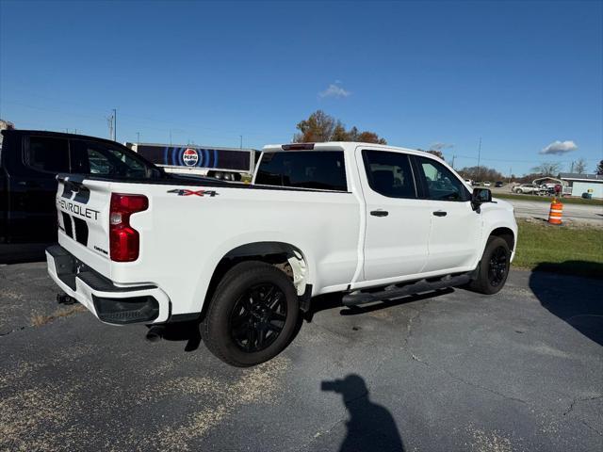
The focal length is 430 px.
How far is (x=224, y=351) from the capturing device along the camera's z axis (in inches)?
132

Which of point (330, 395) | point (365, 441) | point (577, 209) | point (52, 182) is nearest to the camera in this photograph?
point (365, 441)

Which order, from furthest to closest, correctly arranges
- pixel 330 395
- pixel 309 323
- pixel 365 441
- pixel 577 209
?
1. pixel 577 209
2. pixel 309 323
3. pixel 330 395
4. pixel 365 441

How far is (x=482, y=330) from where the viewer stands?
475 cm

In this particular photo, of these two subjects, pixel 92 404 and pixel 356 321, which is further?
pixel 356 321

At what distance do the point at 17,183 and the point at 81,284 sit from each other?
3.33 metres

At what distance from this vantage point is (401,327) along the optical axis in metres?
4.72

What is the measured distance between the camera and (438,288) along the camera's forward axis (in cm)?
514

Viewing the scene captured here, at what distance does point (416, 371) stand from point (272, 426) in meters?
1.46

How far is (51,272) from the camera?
3867 mm

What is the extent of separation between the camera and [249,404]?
10.0 ft

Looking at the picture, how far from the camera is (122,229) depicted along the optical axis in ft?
9.25

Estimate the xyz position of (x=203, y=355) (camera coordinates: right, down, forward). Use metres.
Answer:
(-0.87, 1.15, 3.80)

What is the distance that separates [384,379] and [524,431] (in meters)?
1.04

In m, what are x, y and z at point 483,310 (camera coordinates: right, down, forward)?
(2.34, 1.08, 5.49)

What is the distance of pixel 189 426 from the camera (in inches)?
109

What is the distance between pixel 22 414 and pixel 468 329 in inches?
165

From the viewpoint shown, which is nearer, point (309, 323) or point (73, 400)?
point (73, 400)

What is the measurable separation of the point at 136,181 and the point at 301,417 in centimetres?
216

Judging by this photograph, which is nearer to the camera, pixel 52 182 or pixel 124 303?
pixel 124 303

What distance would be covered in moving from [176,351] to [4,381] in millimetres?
1278

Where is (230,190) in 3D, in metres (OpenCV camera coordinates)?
(-0.54, -0.27, 3.22)

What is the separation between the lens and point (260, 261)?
12.3ft
